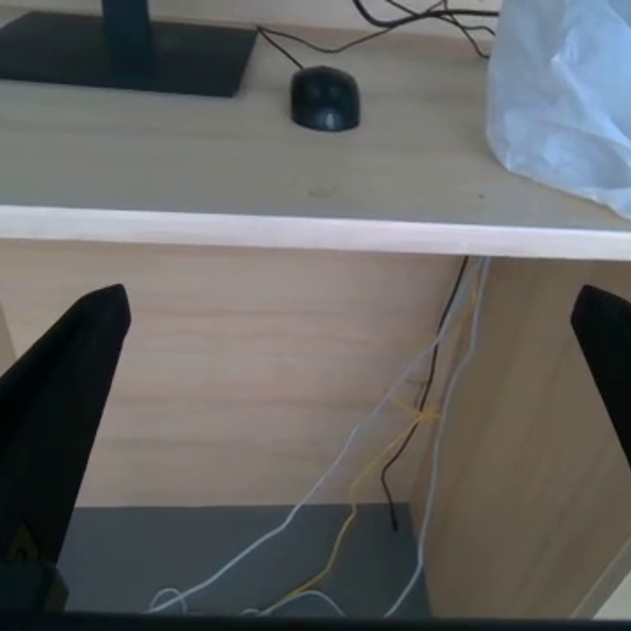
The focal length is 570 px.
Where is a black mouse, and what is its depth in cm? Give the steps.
Location: (323, 86)
Endpoints: (291, 99), (358, 99)
Size in pixels = 358 - 291 = 67 px
Real size ~ 4.8 cm
Distance = focal length * real size / size in pixels = 570 * 4.8 / 67 = 40.8 cm
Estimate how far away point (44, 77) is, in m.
0.432
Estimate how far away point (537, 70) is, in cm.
34.2
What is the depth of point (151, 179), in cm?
31.1
